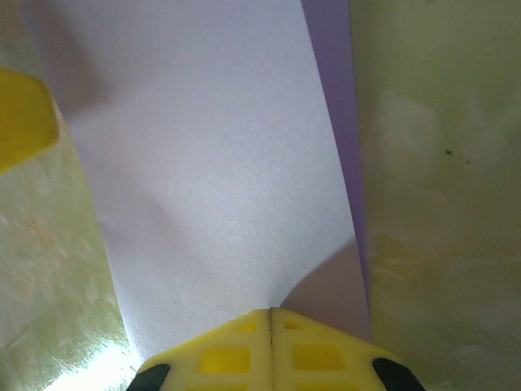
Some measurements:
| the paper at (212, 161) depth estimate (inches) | 4 |
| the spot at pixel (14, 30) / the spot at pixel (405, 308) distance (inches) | 7 |
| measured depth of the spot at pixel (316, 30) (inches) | 3 |
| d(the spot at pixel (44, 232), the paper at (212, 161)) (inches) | 5 |
